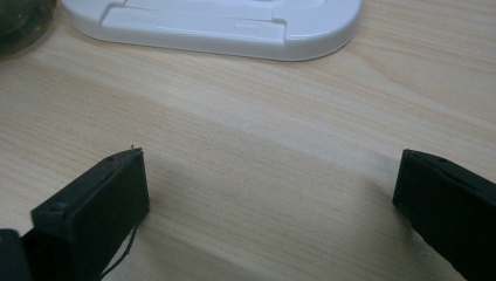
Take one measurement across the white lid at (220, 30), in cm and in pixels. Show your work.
True size ≈ 14.4 cm
Opposite edges: (81, 30), (353, 30)
Size in the image = 353 − 81 = 272 px
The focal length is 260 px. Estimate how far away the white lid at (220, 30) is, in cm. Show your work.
Depth = focal length × true size ÷ size in the image = 260 × 14.4 ÷ 272 = 13.8 cm
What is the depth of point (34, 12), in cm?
13.9
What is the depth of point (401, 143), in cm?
10.9
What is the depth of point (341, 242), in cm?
9.1
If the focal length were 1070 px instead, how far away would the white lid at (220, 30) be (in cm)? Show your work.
Depth = focal length × true size ÷ size in the image = 1070 × 14.4 ÷ 272 = 56.6 cm
